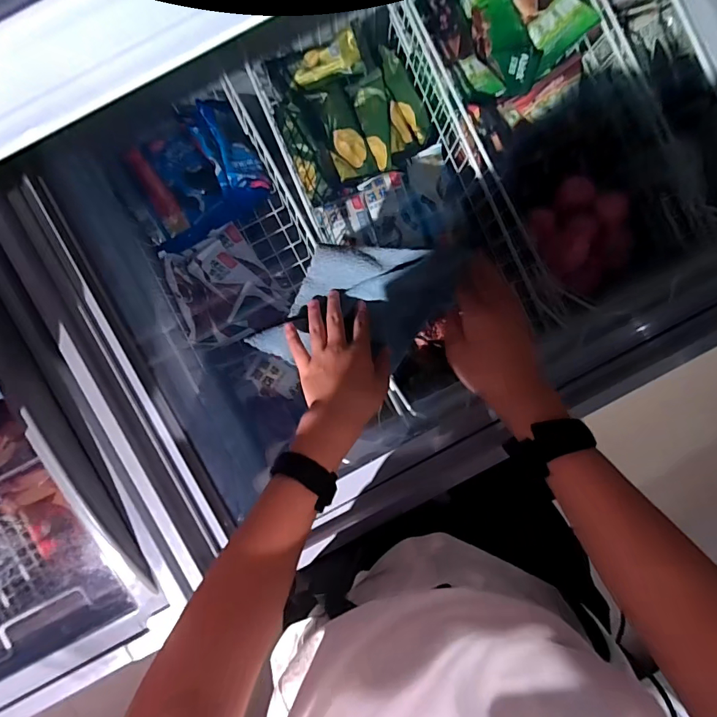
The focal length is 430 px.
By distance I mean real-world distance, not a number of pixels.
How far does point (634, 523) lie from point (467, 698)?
185mm

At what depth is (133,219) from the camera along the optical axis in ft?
2.442

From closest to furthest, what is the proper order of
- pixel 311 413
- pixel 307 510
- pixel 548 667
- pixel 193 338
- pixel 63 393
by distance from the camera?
pixel 548 667 → pixel 307 510 → pixel 311 413 → pixel 63 393 → pixel 193 338

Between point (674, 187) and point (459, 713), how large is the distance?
32.37 inches

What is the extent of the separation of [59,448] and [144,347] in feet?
0.510

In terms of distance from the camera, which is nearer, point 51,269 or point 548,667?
point 548,667

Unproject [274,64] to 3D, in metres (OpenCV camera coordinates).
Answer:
(-0.148, -0.517, 0.760)

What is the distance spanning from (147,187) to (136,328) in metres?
0.315

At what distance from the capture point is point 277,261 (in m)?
0.818

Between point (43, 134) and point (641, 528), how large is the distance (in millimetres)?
480

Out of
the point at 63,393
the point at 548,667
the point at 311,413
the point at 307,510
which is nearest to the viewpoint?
the point at 548,667

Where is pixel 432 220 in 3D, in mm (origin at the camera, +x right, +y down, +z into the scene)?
(133, -245, 770)

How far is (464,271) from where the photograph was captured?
461 mm

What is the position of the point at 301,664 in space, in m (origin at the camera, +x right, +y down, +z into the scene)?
(-0.045, 0.240, 0.339)

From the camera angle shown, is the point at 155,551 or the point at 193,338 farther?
the point at 193,338

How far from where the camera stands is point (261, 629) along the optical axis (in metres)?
0.308

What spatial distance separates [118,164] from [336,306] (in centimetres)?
50.0

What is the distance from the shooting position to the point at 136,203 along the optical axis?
2.445ft

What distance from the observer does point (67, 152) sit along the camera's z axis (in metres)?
0.628

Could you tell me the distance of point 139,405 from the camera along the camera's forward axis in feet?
1.756

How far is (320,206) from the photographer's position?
2.562ft

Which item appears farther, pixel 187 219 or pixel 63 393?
pixel 187 219

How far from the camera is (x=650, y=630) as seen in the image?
30.6 centimetres
